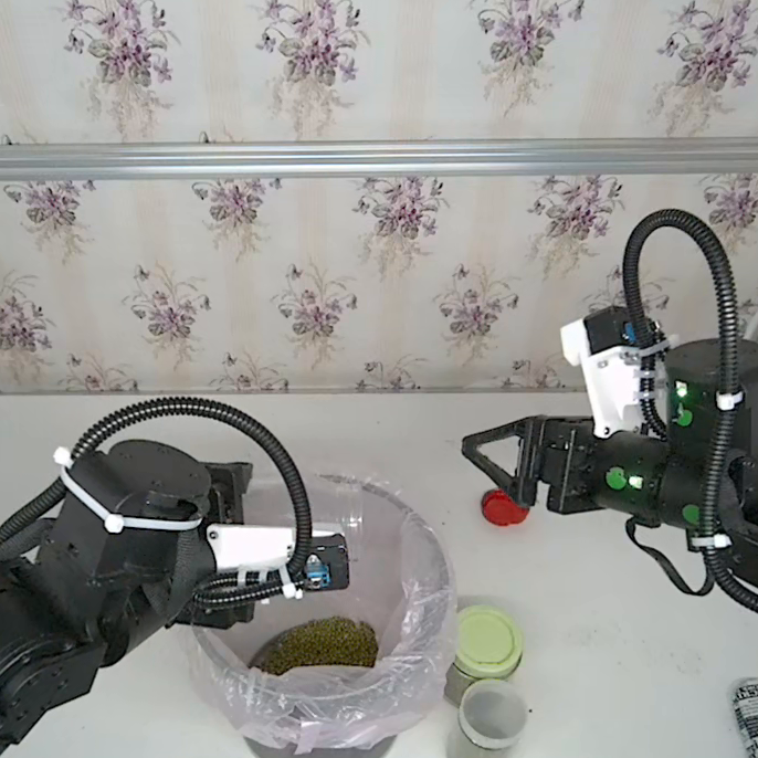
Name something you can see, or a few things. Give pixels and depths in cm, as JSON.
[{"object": "open clear jar with beans", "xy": [478, 748], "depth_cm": 78.6}]
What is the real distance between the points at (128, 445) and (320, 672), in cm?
31.4
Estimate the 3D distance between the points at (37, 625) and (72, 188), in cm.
78.4
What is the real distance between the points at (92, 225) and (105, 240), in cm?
2.7
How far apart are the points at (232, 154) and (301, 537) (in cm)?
65.6
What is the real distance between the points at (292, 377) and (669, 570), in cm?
79.5
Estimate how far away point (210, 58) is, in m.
0.911
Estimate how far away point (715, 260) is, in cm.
43.9
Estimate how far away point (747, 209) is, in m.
1.059
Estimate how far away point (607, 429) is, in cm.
56.9
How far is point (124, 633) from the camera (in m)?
0.446
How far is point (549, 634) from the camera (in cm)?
96.5
